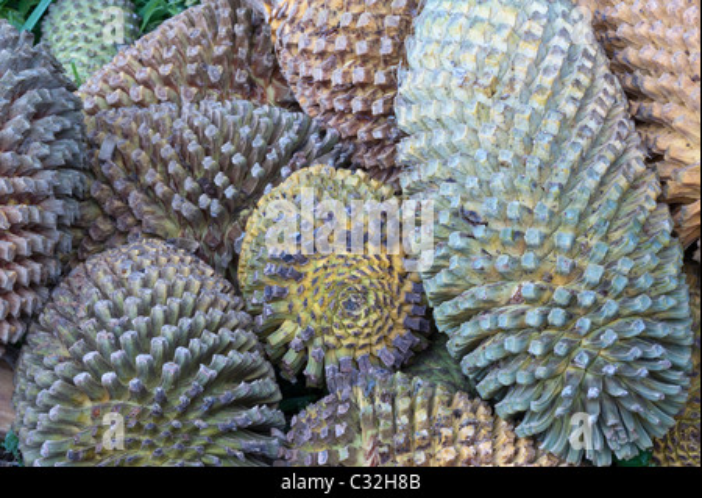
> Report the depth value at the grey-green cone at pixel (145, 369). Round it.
about 59 cm
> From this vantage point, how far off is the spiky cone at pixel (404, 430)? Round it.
about 58 cm
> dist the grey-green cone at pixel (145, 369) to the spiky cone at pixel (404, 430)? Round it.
about 12 cm
